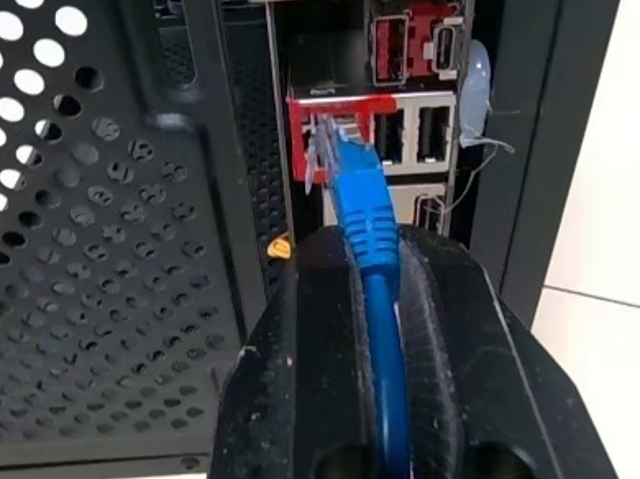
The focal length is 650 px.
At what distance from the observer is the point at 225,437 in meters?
0.064

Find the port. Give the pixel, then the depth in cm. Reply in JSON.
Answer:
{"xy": [322, 143], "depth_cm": 11.9}

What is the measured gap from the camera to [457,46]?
112 mm

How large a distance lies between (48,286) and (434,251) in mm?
96

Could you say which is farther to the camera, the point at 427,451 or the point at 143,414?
the point at 143,414

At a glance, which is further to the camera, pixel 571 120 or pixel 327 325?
pixel 571 120

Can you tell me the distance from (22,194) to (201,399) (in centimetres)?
7.9

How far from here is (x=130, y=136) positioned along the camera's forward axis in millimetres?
117

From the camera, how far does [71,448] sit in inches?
7.38

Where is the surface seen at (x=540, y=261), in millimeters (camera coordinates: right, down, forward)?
(50, 5, 149)

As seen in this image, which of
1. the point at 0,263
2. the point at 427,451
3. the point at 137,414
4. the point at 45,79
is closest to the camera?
the point at 427,451

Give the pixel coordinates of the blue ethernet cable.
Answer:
(363, 212)

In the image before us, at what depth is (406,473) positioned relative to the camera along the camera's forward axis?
0.238ft

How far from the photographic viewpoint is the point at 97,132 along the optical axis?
0.115 metres

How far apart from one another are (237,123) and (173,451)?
11.8 cm

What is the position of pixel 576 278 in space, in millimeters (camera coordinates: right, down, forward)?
(101, 15, 259)

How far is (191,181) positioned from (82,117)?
24 millimetres

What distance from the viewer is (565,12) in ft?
0.350

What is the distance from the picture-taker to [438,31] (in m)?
0.110
